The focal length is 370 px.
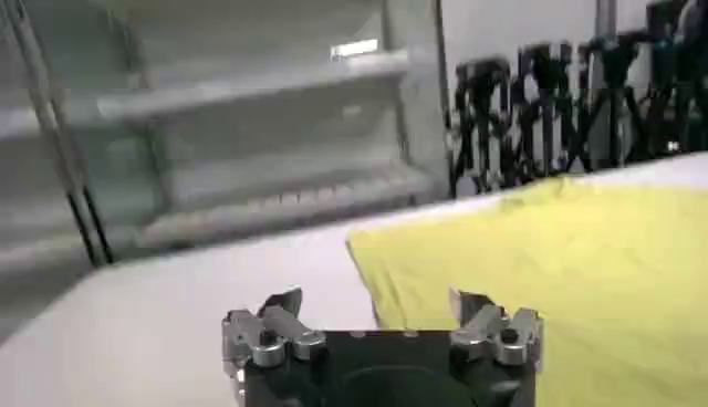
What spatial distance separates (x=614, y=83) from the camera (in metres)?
1.314

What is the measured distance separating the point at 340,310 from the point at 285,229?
1.081m

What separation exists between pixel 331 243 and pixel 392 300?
208 mm

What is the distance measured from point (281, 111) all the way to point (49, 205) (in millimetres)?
894

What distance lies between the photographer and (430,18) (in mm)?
928

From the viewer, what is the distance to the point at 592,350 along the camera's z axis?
0.916 feet

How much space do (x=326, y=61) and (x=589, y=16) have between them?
4.123 ft

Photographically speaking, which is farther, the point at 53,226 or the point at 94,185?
the point at 53,226

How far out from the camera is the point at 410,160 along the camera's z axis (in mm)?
1355

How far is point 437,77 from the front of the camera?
96.6 centimetres

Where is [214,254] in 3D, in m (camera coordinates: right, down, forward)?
(-0.238, 0.079, 0.615)

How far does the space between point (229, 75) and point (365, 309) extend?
1.194 metres

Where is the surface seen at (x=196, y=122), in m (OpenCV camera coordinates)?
(-0.577, -0.313, 1.323)

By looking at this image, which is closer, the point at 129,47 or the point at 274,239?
the point at 274,239

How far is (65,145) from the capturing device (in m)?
0.874

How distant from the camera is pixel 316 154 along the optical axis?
1.418m

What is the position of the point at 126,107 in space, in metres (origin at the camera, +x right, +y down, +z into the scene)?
(-0.614, -0.270, 0.974)

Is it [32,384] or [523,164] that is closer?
[32,384]

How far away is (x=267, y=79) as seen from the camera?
38.77 inches

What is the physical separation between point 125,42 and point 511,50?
152.8 cm

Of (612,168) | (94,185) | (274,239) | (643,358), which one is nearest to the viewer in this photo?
(643,358)

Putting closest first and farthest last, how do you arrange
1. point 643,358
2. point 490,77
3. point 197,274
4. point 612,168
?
point 643,358 < point 197,274 < point 490,77 < point 612,168

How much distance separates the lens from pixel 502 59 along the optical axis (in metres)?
1.091
